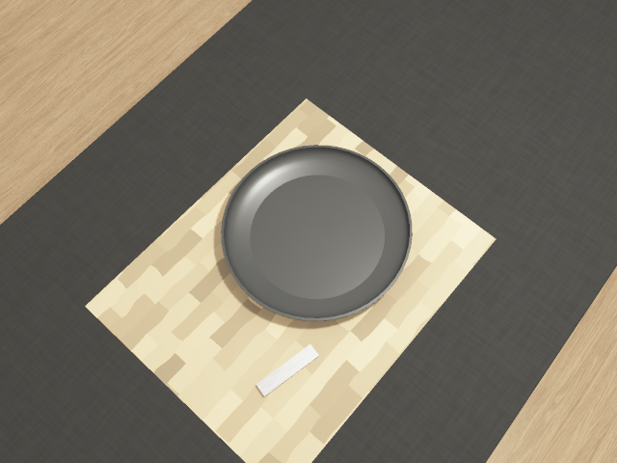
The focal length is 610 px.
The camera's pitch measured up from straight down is 23 deg.
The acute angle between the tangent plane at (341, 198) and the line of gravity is 90 deg.
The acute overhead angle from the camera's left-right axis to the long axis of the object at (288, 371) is 36 deg.
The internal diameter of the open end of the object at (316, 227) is 26 cm.
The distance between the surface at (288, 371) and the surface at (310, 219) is 22 cm.
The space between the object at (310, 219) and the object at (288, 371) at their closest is 3 cm.
